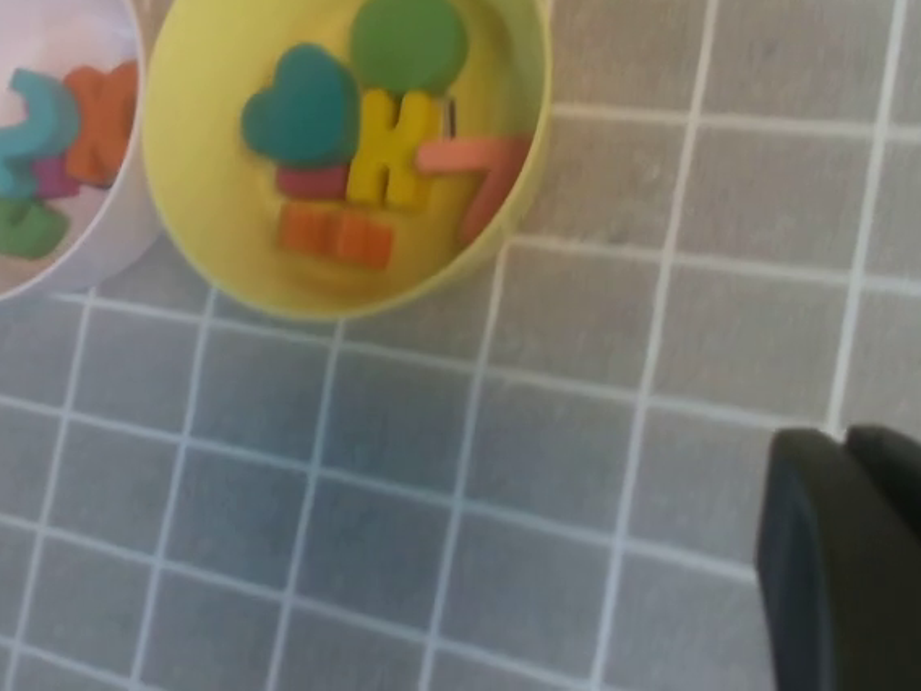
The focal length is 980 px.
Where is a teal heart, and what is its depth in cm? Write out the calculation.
Pixel: (299, 122)
Endpoints: (300, 46), (300, 166)
Size in the image = 166 − 46 = 120 px
Physical size ≈ 3.6 cm
Distance from the camera = focal length × physical size ÷ size in the image = 980 × 3.6 ÷ 120 = 29.4 cm
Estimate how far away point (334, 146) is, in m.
0.285
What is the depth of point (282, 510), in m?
0.306
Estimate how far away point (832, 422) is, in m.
0.254
